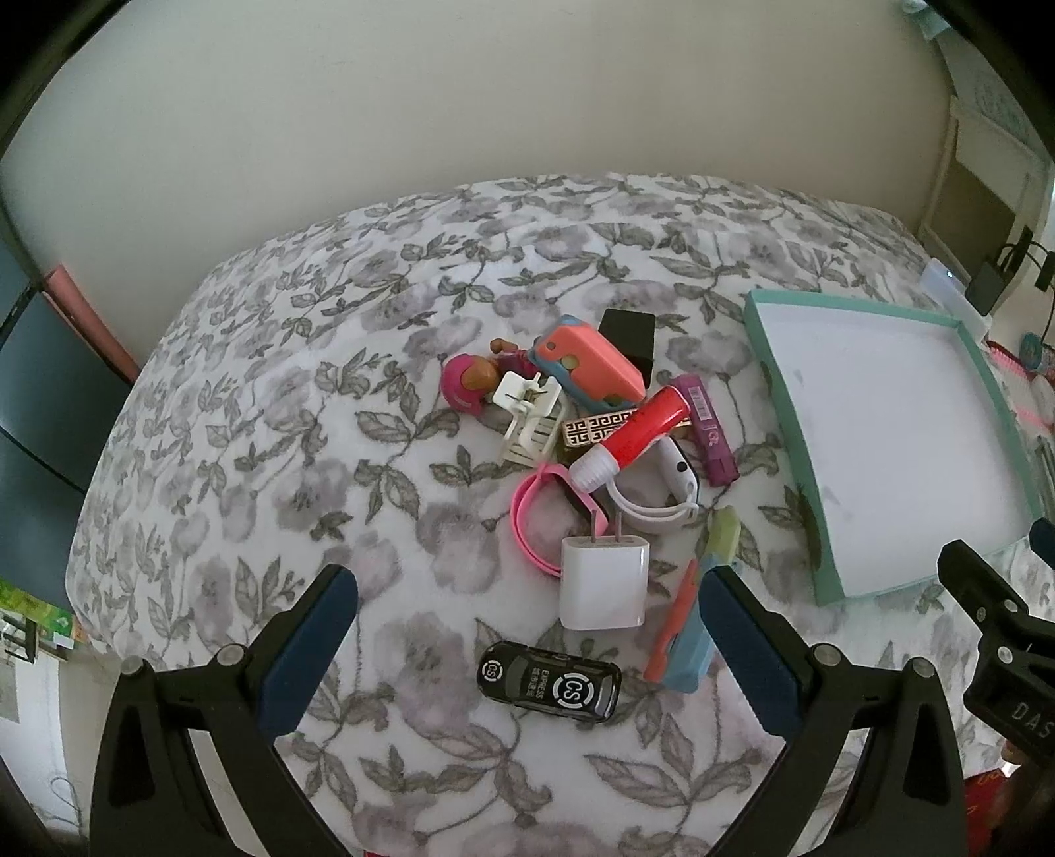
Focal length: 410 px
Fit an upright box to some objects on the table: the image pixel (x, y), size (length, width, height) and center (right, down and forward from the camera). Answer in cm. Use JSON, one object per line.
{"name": "black toy car", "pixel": [521, 675], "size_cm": [6.9, 3.1, 2.6], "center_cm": [1.1, 12.4, 17.1]}
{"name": "white power adapter", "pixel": [604, 579], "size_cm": [4.3, 4.1, 4.1], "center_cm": [3.8, 7.8, 18.6]}
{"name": "white wristband", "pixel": [679, 477], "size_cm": [4.4, 4.3, 3.2], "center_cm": [7.1, 3.6, 21.1]}

